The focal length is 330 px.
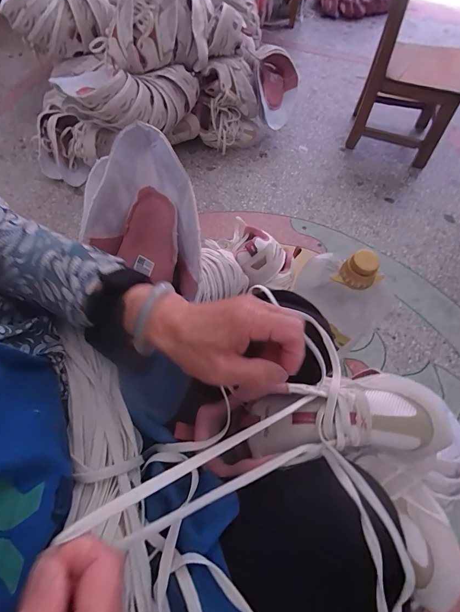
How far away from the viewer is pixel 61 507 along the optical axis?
10.21 inches

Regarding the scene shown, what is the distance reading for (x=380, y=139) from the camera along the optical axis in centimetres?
106.6

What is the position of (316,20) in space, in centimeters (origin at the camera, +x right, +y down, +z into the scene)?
(44.1, -145.7, 155.9)

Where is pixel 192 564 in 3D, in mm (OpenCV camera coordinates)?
(-29, 194, 260)

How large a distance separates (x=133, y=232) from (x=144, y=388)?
0.196m

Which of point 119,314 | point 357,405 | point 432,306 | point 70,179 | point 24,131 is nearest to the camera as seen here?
point 119,314

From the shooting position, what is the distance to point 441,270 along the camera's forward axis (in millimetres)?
898

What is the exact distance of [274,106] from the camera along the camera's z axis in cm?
106.0

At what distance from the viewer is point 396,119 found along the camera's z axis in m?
1.211

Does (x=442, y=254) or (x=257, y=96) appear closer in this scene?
(x=442, y=254)

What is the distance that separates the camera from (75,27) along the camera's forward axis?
0.874m

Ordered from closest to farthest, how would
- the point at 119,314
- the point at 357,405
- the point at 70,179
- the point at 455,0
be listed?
the point at 119,314 → the point at 357,405 → the point at 70,179 → the point at 455,0

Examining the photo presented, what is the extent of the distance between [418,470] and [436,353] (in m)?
0.479

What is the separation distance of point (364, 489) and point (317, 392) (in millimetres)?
86

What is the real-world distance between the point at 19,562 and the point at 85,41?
121.3 centimetres

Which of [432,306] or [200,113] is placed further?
[200,113]

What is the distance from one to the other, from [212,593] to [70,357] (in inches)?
8.89

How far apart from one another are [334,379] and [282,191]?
32.28 inches

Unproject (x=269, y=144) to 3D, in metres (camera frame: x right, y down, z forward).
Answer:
(0.138, -0.576, 1.111)

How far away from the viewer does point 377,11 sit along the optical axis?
150.4 cm

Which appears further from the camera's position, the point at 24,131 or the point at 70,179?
the point at 24,131

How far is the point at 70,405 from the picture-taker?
0.305 metres

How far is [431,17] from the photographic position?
1.612 m
